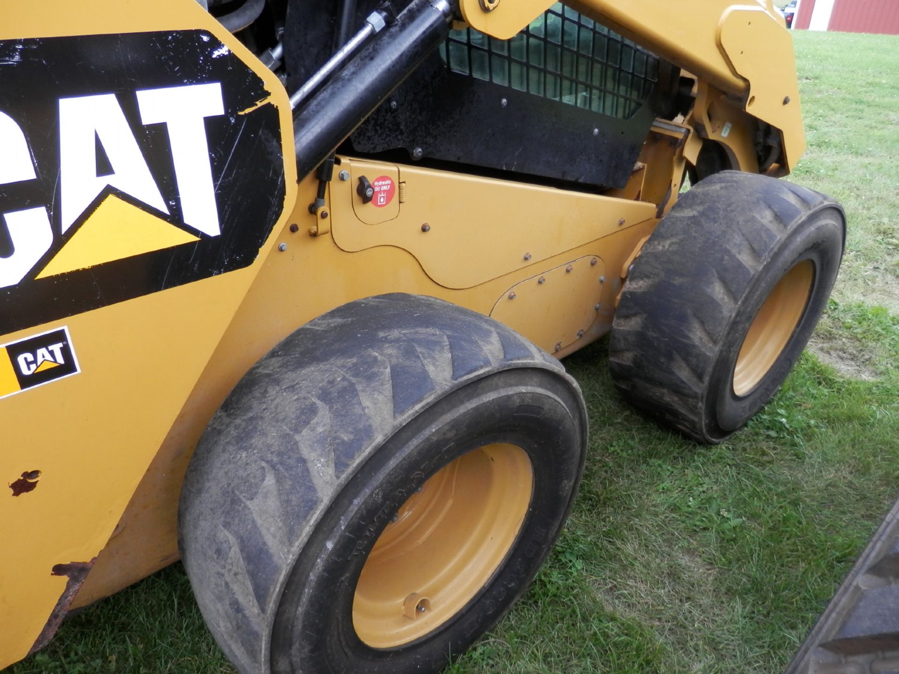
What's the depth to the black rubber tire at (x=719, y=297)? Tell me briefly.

Maybe 2.57 m.

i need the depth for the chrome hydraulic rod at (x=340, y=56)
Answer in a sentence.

I'd estimate 1.96 m.

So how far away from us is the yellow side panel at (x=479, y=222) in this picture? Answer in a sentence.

The camera is 2.40 m from the yellow side panel at (x=479, y=222).

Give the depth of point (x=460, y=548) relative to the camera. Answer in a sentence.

Point (x=460, y=548) sits about 2.31 m away.

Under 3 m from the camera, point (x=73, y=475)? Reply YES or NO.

YES.

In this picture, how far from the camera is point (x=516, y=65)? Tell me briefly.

About 2.42 m from the camera.

